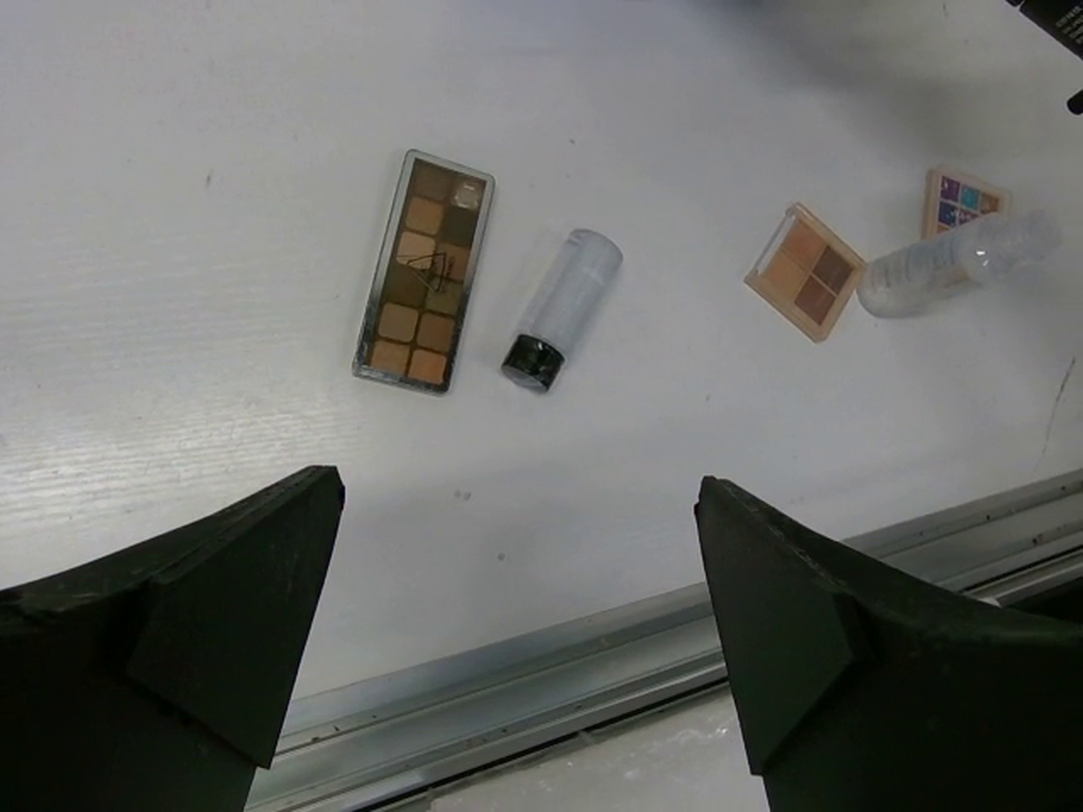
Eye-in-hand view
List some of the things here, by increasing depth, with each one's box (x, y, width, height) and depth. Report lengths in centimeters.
black object: [503, 335, 62, 56], 35.2 cm
small square eyeshadow palette: [354, 151, 142, 243], 36.1 cm
clear plastic bottle: [503, 228, 120, 163], 36.2 cm
clear plastic bottle: [858, 210, 203, 108], 42.1 cm
small square eyeshadow palette: [746, 205, 119, 137], 44.0 cm
small square eyeshadow palette: [922, 167, 90, 72], 48.8 cm

